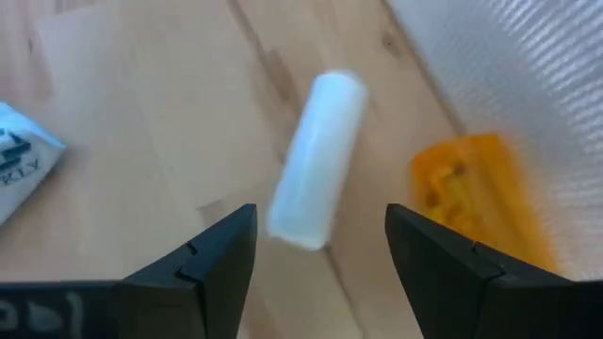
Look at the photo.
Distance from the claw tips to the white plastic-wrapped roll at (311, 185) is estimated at 0.02 meters.
